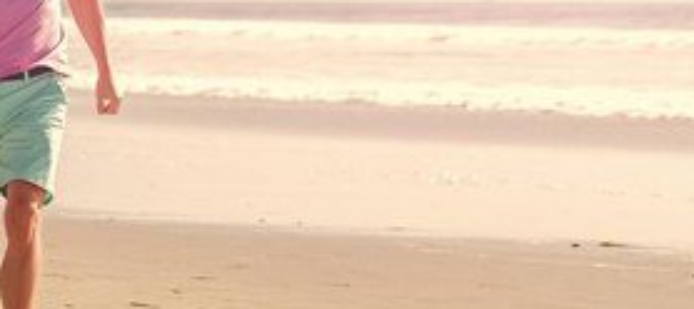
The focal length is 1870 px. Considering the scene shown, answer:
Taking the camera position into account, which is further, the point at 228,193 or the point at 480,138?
the point at 480,138

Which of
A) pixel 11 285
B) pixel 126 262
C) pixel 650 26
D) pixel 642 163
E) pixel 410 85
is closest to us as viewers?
pixel 11 285

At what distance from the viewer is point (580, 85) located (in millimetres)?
27193

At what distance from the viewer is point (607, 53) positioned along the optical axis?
40051mm

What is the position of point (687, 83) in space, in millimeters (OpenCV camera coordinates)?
(5059, -1060, 28075)

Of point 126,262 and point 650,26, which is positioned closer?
point 126,262

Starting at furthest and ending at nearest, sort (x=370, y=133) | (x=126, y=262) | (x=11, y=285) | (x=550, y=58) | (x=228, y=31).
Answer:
(x=228, y=31), (x=550, y=58), (x=370, y=133), (x=126, y=262), (x=11, y=285)

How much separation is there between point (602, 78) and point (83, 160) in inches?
614

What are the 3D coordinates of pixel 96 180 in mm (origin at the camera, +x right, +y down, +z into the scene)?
(-1862, 195, 13812)

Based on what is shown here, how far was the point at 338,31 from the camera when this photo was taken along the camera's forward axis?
58691mm

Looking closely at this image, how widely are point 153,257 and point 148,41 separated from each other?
3862 cm

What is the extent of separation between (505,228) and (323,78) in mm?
17742

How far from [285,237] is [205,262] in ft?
3.68

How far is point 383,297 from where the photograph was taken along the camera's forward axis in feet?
29.0

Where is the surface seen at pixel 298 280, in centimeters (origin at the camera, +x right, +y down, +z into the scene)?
(-24, 63, 932)

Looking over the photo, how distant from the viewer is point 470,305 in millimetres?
8671

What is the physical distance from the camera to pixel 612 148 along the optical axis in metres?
17.2

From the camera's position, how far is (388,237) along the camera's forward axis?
1096 centimetres

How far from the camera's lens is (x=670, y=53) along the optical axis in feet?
134

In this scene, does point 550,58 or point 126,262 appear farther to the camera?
point 550,58

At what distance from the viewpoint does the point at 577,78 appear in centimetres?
2941

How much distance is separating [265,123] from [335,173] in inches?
206

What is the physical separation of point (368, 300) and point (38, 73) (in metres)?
2.82
